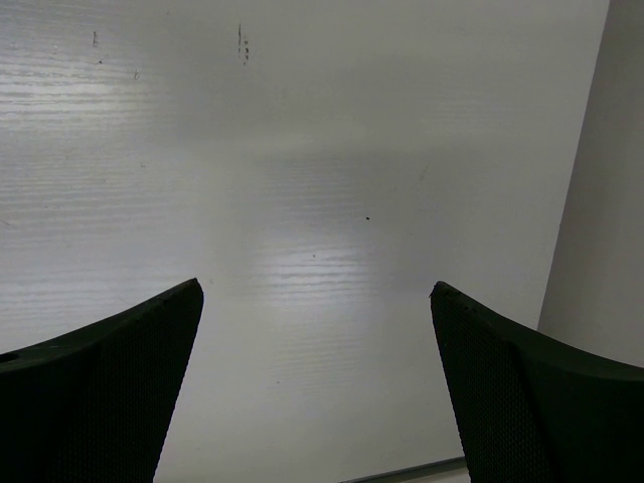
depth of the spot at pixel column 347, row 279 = 11 inches
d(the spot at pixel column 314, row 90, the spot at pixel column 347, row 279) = 5 inches
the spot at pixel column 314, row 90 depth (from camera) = 9 inches
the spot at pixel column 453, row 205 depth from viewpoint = 11 inches
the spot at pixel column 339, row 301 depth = 11 inches
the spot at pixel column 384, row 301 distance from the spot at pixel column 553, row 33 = 8 inches
